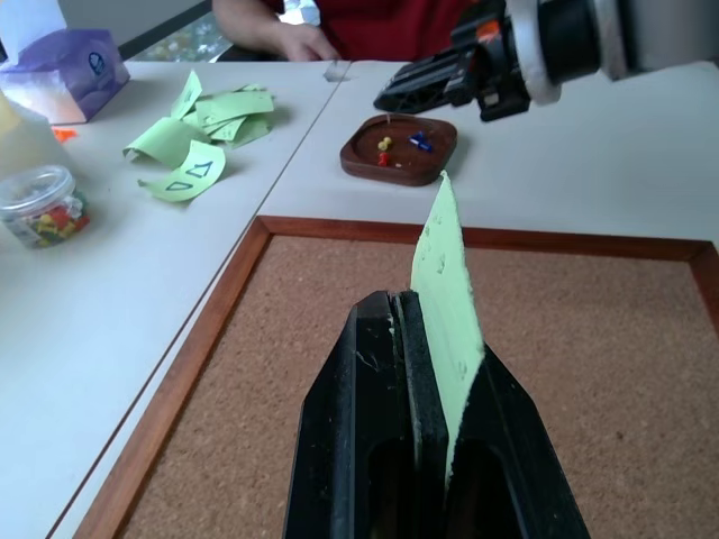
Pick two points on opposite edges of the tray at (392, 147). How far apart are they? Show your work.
Physical span ≈ 9.2 cm
Edges: (348, 141), (450, 157)
Span in the image = sqrt((450 - 348)^2 + (157 - 141)^2) = 103 px
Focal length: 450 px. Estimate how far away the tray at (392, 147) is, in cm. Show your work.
Depth = focal length * physical span / span in the image = 450 * 9.2 / 103 = 40.2 cm
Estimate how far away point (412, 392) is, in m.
0.07
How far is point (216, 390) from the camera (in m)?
0.23
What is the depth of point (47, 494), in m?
0.21
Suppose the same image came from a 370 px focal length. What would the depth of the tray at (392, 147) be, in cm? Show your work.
Depth = focal length * physical span / span in the image = 370 * 9.2 / 103 = 33.0 cm
